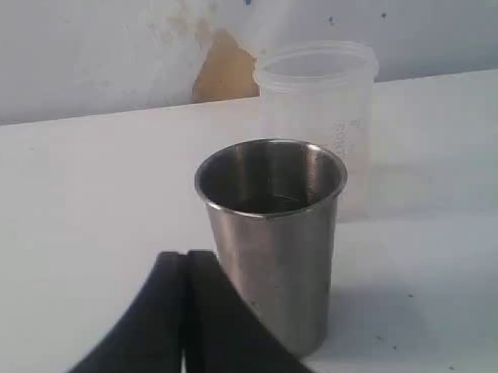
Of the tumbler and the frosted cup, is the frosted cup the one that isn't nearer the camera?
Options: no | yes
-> yes
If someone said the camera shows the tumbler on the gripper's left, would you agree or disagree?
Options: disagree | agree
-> disagree
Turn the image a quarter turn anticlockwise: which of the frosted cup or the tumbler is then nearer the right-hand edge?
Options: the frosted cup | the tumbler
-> the tumbler
